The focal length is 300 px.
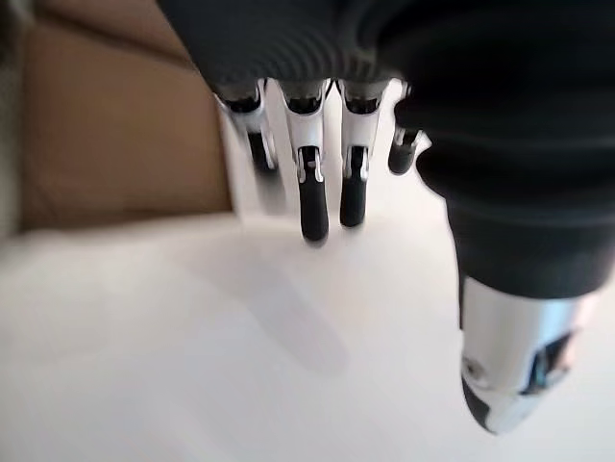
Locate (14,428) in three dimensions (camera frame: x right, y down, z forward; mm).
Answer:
(-149, 90, 146)

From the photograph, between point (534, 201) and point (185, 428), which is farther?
point (185, 428)

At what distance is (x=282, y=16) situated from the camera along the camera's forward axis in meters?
0.058

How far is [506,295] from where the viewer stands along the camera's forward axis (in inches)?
2.59

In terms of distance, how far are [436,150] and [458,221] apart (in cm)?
1.6

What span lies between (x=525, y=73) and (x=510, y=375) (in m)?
0.064

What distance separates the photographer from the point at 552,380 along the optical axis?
0.068m

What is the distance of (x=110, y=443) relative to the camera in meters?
0.153

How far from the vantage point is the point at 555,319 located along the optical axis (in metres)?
0.062

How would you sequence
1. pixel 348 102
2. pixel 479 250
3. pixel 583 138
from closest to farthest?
1. pixel 583 138
2. pixel 479 250
3. pixel 348 102

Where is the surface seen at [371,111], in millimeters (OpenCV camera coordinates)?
(26, -62, 137)

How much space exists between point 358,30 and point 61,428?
0.698 ft

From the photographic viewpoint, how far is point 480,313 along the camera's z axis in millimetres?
72

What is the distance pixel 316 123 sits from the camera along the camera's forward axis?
5.61 inches

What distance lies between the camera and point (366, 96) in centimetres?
12.0

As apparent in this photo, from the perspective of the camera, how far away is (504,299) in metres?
0.066

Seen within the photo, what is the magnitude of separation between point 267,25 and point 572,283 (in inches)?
3.08

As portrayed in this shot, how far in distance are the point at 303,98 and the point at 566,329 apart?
0.110m

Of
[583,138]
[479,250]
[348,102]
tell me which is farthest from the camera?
[348,102]

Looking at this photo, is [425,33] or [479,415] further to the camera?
[479,415]

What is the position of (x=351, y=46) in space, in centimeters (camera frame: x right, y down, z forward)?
(0.8, -4.1, 6.1)

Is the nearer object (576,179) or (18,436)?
(576,179)

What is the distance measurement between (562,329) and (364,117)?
112mm
